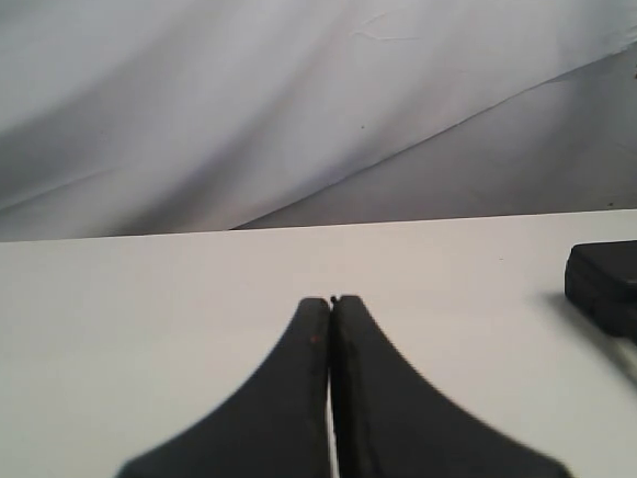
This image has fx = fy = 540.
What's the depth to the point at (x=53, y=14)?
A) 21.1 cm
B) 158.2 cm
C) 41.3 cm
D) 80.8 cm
D
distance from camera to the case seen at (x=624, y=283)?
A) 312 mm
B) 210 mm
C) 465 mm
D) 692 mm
C
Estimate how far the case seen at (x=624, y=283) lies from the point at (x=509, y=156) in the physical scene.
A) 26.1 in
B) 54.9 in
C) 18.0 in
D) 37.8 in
A
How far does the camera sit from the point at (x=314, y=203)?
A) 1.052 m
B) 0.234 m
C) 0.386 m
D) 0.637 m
A
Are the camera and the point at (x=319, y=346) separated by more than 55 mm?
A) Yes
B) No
A
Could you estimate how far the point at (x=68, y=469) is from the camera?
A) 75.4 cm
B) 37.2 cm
B
